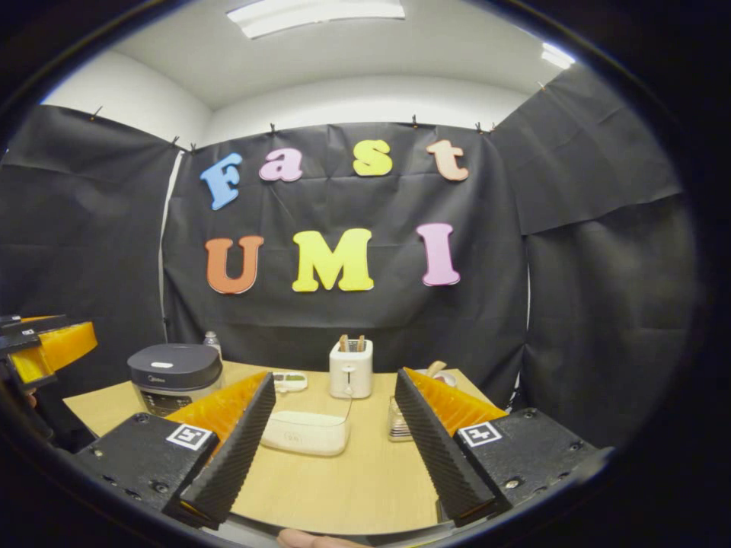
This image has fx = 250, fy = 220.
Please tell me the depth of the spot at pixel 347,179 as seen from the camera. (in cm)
Looks like 112.3 centimetres.
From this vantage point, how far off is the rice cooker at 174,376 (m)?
It's about 0.346 metres away.
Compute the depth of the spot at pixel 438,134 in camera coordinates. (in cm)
The depth is 118.0 centimetres.
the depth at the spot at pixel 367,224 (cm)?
About 110.3 centimetres.
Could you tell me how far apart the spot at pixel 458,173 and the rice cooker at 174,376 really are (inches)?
Approximately 56.9 inches.
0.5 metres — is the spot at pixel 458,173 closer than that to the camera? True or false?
False
